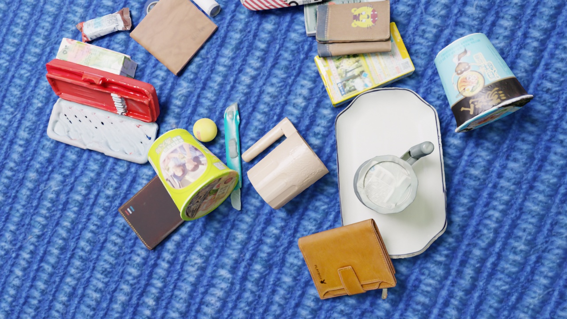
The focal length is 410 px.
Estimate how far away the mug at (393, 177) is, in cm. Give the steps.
Endpoints: (359, 200), (433, 144)
Actual span ≈ 13.2 cm
Span in pixels = √((433 - 359)² + (200 - 144)²) = 93 px
Depth = focal length × actual span / span in pixels = 410 × 13.2 / 93 = 58.2 cm
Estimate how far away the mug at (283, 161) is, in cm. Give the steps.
Endpoints: (253, 187), (308, 144)
Actual span ≈ 11.2 cm
Span in pixels = √((308 - 253)² + (187 - 144)²) = 70 px
Depth = focal length × actual span / span in pixels = 410 × 11.2 / 70 = 65.6 cm
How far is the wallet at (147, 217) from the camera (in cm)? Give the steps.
Endpoints: (133, 231), (171, 197)
Actual span ≈ 8.8 cm
Span in pixels = √((171 - 133)² + (231 - 197)²) = 51 px
Depth = focal length × actual span / span in pixels = 410 × 8.8 / 51 = 70.7 cm
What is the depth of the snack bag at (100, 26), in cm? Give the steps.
Endpoints: (76, 28), (130, 13)
Actual span ≈ 10.0 cm
Span in pixels = √((130 - 76)² + (28 - 13)²) = 56 px
Depth = focal length × actual span / span in pixels = 410 × 10.0 / 56 = 73.2 cm
